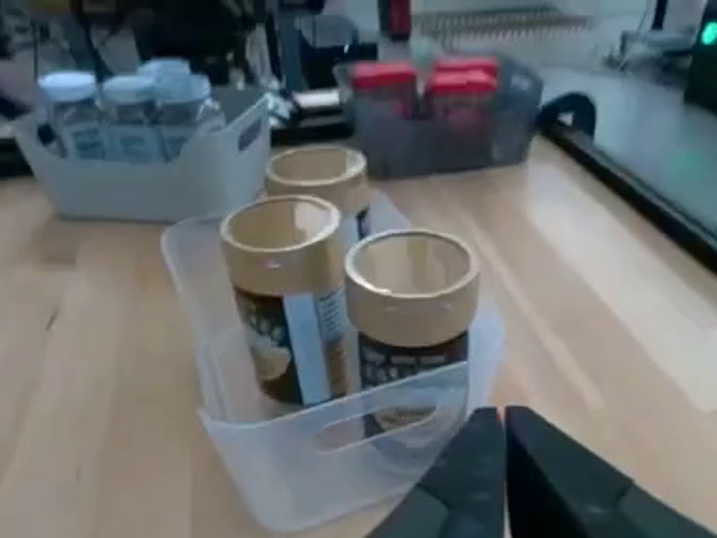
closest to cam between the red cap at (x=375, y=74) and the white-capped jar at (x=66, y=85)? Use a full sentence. Looking at the red cap at (x=375, y=74) and the white-capped jar at (x=66, y=85), what sits nearer the lens is the white-capped jar.
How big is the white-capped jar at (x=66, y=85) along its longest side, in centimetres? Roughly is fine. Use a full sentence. In the real world, the longest dimension of the white-capped jar at (x=66, y=85) is about 7cm.
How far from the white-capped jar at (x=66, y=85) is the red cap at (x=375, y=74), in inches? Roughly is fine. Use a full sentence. The vector from the red cap at (x=375, y=74) to the white-capped jar at (x=66, y=85) has a length of 11in.
